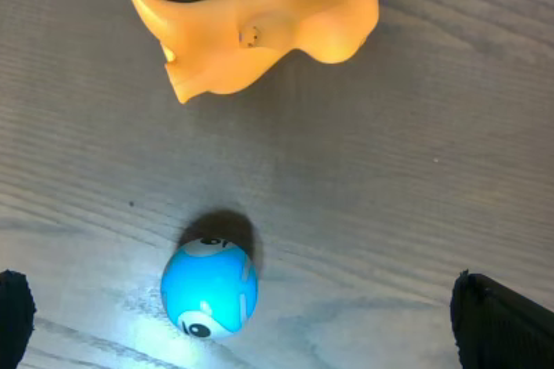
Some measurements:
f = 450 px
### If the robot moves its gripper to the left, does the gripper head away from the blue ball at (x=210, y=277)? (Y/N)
N

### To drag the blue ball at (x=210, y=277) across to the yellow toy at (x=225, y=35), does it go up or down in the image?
up

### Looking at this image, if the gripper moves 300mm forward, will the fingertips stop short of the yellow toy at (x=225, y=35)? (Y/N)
N

